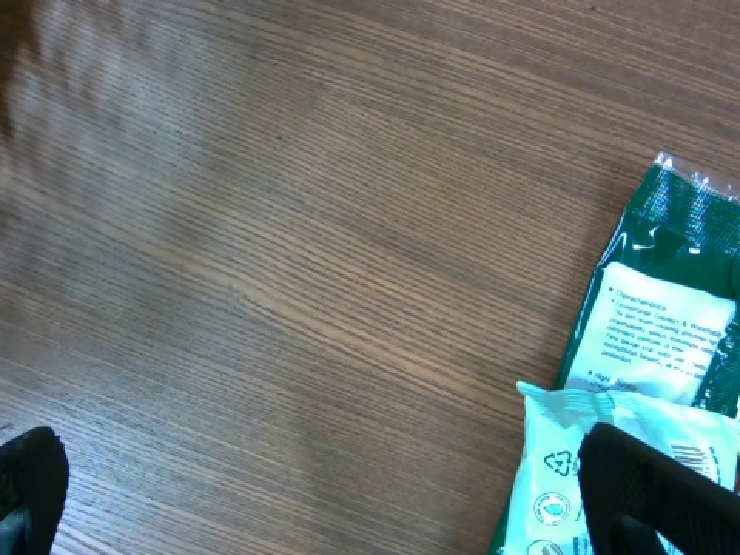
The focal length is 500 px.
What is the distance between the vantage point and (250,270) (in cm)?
21.2

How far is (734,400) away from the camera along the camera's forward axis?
21.2cm

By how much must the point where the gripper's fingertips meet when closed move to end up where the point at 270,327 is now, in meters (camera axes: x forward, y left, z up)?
(0.118, 0.034, 0.012)

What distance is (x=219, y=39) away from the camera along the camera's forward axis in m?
0.209

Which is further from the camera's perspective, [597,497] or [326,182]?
[326,182]

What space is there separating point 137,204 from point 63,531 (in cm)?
15.0

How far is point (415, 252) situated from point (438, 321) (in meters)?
0.031

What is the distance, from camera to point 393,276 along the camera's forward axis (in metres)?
0.215

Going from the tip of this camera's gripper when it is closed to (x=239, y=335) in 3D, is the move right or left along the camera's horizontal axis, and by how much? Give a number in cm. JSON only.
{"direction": "left", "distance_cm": 4.7}

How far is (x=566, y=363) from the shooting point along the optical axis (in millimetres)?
212

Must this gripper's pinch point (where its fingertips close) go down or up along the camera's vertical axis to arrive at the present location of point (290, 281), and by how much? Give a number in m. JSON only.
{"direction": "up", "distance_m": 0.032}

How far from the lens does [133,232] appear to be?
209 mm

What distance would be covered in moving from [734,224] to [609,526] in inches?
7.05

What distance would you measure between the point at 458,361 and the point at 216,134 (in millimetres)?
142

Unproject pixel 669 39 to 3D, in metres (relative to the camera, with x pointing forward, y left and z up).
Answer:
(0.218, -0.124, 0.099)

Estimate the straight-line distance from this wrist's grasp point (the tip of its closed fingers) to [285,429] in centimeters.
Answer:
12.7

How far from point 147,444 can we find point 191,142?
13.3cm

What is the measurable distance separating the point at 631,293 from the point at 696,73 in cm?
9.6

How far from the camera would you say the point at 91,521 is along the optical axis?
0.211 meters

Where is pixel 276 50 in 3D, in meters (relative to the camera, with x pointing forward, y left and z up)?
(0.211, 0.040, 0.097)

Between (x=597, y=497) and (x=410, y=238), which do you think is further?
(x=410, y=238)

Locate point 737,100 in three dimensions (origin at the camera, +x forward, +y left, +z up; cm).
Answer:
(22.0, -15.2, 7.3)

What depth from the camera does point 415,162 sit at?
0.214m

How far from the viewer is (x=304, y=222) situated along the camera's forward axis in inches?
8.37
